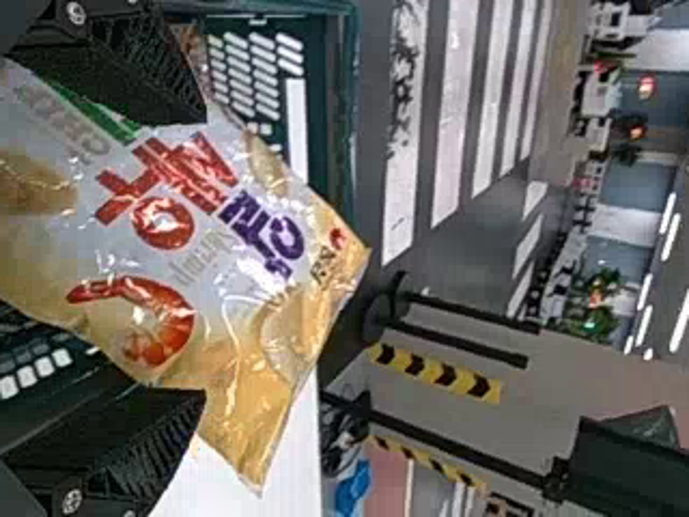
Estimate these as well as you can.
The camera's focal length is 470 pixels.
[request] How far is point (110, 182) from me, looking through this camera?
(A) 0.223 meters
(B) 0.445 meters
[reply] (A)
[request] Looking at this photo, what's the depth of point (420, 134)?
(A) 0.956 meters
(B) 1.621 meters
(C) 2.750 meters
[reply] (C)
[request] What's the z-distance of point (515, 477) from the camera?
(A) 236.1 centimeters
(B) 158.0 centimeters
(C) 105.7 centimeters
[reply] (B)
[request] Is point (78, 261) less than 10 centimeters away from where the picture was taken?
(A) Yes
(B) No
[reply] (B)
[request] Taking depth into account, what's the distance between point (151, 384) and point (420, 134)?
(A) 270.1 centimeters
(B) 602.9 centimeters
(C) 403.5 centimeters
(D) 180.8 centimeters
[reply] (A)
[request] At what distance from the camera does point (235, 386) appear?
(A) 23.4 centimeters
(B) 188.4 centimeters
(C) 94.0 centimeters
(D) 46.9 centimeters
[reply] (A)
